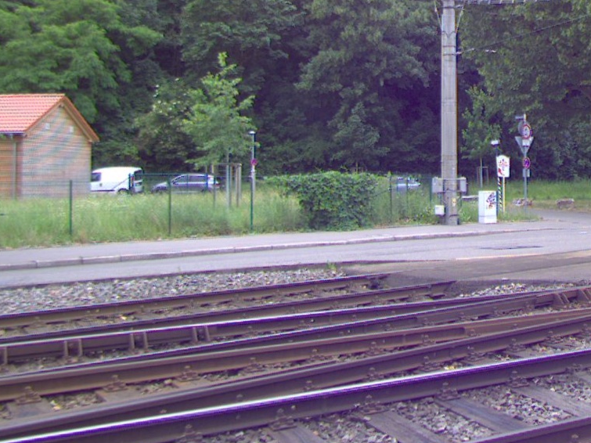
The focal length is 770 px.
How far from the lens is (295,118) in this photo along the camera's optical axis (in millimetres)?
56142

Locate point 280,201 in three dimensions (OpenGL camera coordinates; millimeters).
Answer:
(-414, 618, -25091)

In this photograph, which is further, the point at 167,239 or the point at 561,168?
the point at 561,168

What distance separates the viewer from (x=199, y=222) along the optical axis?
23.1m

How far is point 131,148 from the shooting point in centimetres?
5399

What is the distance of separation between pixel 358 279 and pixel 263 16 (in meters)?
43.0

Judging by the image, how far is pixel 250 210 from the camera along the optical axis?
25.1 metres

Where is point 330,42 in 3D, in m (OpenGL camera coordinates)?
(2.42, 11.92, -53.57)

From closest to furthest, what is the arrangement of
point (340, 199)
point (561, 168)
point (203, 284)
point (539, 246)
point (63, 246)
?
point (203, 284)
point (539, 246)
point (63, 246)
point (340, 199)
point (561, 168)

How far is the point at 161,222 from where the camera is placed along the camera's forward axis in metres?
23.2

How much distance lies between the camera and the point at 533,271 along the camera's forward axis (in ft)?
36.6

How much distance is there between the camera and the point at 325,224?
2391 centimetres

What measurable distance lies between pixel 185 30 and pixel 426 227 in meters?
38.3

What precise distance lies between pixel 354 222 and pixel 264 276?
39.2 ft

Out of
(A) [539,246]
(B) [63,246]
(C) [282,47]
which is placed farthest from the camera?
(C) [282,47]

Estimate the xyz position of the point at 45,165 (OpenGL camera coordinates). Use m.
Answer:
(-10.53, 2.42, -36.04)

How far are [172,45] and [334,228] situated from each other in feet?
140

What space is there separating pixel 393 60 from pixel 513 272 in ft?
136

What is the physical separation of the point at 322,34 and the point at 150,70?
12.8 meters

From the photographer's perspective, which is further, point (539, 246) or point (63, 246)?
point (63, 246)

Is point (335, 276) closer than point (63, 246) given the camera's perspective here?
Yes

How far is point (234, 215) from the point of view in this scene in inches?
927

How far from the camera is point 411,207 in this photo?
89.1ft
